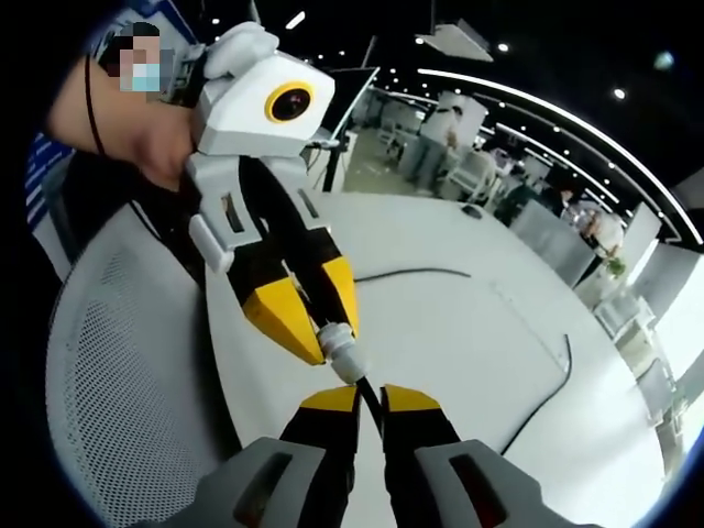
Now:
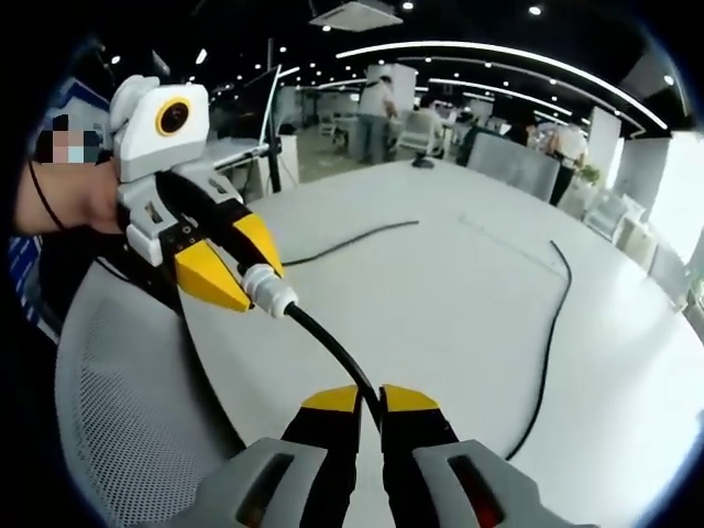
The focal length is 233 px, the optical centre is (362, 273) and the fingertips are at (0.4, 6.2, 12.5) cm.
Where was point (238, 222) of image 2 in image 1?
[327, 264]
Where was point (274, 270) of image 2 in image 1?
[352, 330]
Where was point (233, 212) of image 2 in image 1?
[324, 249]
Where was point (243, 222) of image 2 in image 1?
[332, 265]
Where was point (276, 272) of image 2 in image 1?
[353, 333]
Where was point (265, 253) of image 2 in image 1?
[347, 309]
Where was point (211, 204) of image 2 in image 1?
[302, 228]
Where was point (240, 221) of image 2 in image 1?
[329, 263]
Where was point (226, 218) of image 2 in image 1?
[315, 253]
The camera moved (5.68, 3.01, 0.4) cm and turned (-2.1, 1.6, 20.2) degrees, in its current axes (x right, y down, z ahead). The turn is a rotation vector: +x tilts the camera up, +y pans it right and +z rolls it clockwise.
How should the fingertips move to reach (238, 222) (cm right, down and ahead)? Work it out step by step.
Match in image 1: (327, 264)
Lens distortion: too large to triangulate
Depth by eye ≈ 13.8 cm
Right of the camera ≈ -8.3 cm
Down from the camera ≈ -3.4 cm
Offset = (right, down, depth) - fingertips = (-8.3, -3.4, 13.8) - (0.4, 6.2, 12.5) = (-8.7, -9.6, 1.3) cm
Between the fingers? no
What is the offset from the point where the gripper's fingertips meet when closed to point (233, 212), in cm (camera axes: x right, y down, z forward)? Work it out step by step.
Match in image 1: (324, 249)
Lens distortion: too large to triangulate
Depth by eye ≈ 14.2 cm
Right of the camera ≈ -9.0 cm
Down from the camera ≈ -4.3 cm
Offset = (right, down, depth) - fingertips = (-9.0, -4.3, 14.2) - (0.4, 6.2, 12.5) = (-9.4, -10.5, 1.7) cm
Between the fingers? no
